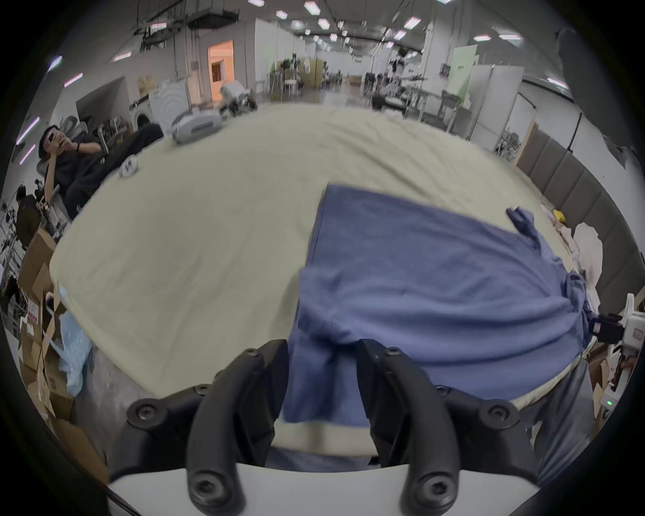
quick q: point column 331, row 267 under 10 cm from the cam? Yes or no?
no

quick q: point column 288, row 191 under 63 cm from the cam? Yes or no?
yes

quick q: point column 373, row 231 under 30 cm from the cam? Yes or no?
yes

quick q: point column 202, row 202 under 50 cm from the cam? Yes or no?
yes

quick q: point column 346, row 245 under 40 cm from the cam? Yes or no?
yes

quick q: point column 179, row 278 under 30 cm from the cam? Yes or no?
yes

